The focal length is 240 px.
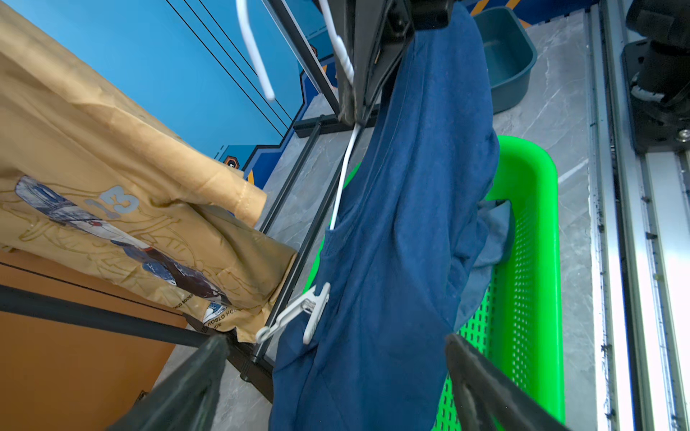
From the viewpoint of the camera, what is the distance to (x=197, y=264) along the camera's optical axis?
0.315 metres

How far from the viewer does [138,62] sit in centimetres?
50.8

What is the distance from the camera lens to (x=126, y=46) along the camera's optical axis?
0.491 meters

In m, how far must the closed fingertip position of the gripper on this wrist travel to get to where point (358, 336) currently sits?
0.118

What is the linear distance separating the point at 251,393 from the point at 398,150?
17.28 inches

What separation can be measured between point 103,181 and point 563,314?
1.601 ft

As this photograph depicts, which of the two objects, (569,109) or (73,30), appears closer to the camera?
(569,109)

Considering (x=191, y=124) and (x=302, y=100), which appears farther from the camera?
(x=302, y=100)

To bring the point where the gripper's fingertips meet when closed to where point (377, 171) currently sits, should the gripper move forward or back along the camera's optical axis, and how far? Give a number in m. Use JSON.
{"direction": "forward", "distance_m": 0.099}

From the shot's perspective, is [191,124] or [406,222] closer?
[406,222]

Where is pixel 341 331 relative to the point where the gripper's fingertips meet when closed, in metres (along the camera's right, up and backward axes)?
(0.003, -0.042, -0.104)

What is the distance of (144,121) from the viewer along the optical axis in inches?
5.80

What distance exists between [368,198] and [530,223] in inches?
7.42

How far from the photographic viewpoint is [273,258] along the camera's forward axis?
0.403m

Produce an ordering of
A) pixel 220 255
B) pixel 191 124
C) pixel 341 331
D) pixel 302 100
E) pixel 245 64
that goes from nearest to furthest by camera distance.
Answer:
pixel 341 331, pixel 220 255, pixel 191 124, pixel 245 64, pixel 302 100

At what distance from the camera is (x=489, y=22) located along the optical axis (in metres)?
0.511

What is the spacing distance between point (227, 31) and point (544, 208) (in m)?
0.793

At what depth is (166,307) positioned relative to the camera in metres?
0.569

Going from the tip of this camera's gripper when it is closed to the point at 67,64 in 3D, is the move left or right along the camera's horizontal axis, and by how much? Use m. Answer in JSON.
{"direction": "left", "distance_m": 0.149}

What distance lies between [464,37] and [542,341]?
0.242m

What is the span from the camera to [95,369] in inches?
18.75

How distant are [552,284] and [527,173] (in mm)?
127

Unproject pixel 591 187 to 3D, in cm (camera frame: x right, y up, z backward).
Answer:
(33.1, 2.9, -31.4)

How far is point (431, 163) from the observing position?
212 mm

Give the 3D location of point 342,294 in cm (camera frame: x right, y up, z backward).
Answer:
(0.4, -6.5, -20.3)

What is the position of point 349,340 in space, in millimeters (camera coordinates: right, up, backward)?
(9, -100, -199)

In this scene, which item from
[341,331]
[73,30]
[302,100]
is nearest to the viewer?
[341,331]
